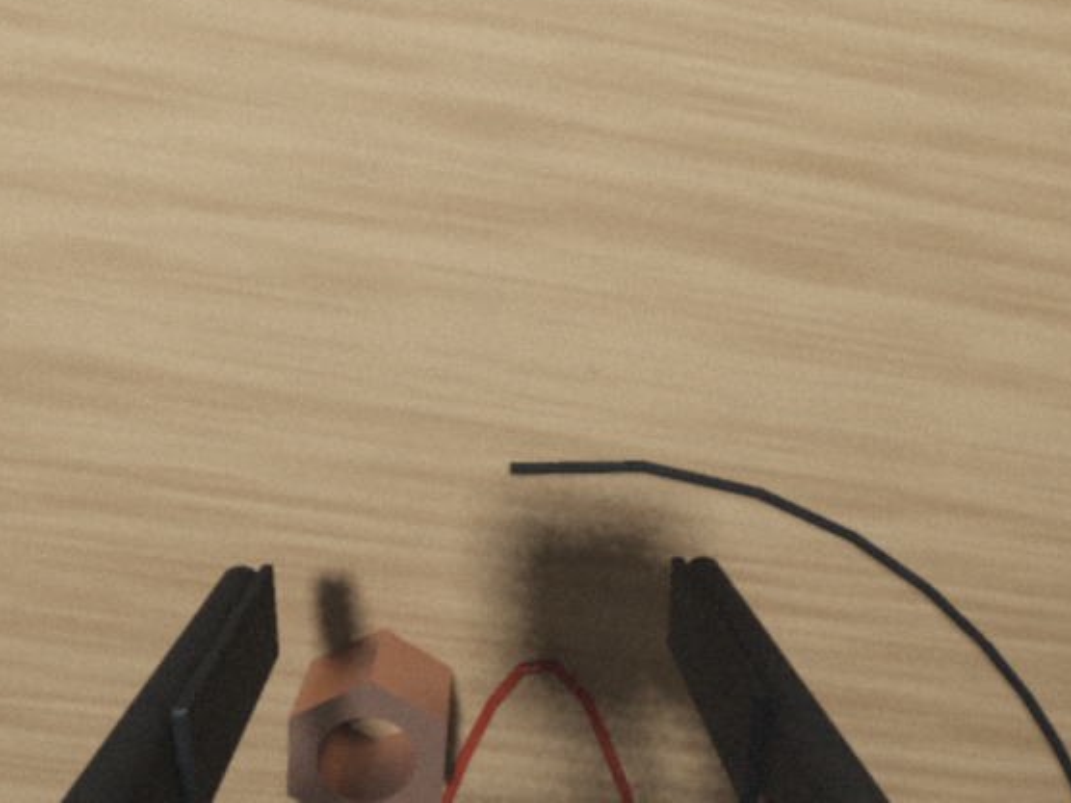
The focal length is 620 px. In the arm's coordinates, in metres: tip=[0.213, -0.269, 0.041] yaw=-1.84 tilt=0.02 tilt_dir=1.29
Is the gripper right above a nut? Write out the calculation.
Nut: at (355, 755)
Where the gripper would land: (477, 504)
Error right in the image ~ -0.033 m
Error up in the image ~ -0.068 m
Image right, in the arm's axes = (cos(yaw), sin(yaw)) = (cos(-1.84), sin(-1.84)) = (-0.266, -0.964)
Image up, in the arm's axes = (-sin(yaw), cos(yaw)) = (0.964, -0.266)
Move = error right * image right + error up * image up = -0.033 * (-0.266, -0.964) + (-0.068) * (0.964, -0.266) = (-0.057, 0.050) m
New position = tip + move = (0.213, -0.269) + (-0.057, 0.050) = (0.156, -0.219) m
Distance to move = sqrt((-0.057)**2 + 0.050**2) = 0.076 m
Lined up (within 0.02 m)? 0.076 >= 0.02, so no
